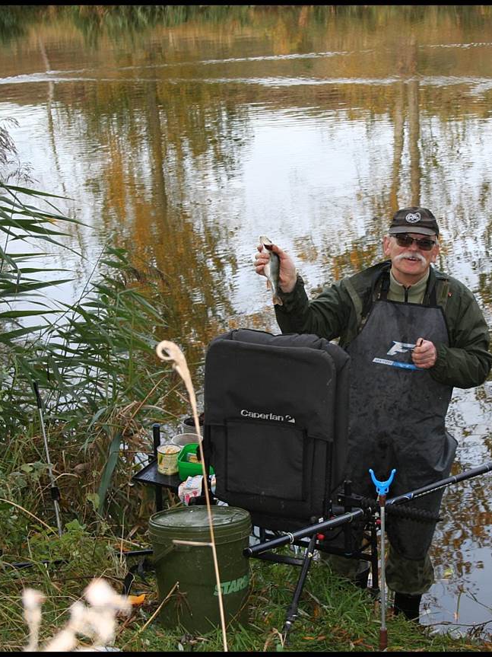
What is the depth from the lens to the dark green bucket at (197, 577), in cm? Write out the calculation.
Edges: (200, 505), (199, 633)
True size across the line of sight ≈ 37.9 cm
Apparent size = √((200 − 199)² + (633 − 505)²) = 128 px
Focal length ≈ 990 px
Distance = focal length × true size ÷ apparent size = 990 × 37.9 ÷ 128 = 293.1 cm
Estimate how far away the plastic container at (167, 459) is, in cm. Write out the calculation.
Edges: (169, 443), (169, 476)
True size across the line of sight ≈ 11.6 cm
Apparent size = 476 − 443 = 33 px
Distance = focal length × true size ÷ apparent size = 990 × 11.6 ÷ 33 = 348.0 cm
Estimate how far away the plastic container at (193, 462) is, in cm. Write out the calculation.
Edges: (178, 476), (213, 468)
True size across the line of sight ≈ 12.6 cm
Apparent size = √((213 − 178)² + (476 − 468)²) = 36 px
Distance = focal length × true size ÷ apparent size = 990 × 12.6 ÷ 36 = 346.5 cm
